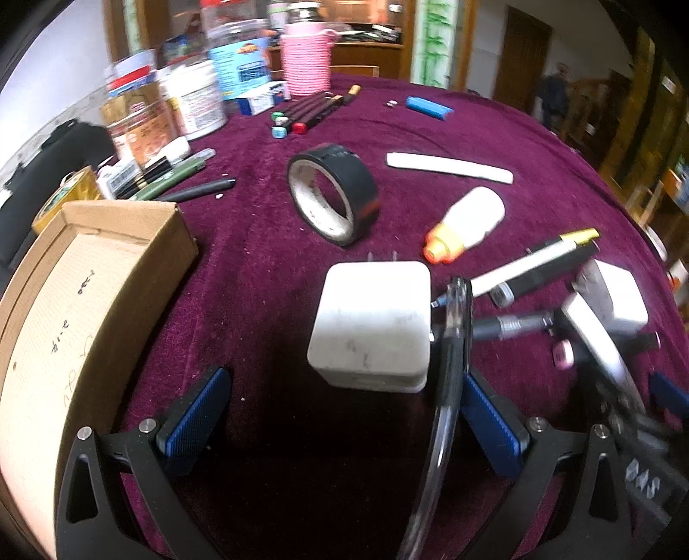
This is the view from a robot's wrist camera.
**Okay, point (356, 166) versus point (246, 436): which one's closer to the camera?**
point (246, 436)

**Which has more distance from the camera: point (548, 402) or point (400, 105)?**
point (400, 105)

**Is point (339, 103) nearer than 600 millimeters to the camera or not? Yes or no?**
Yes

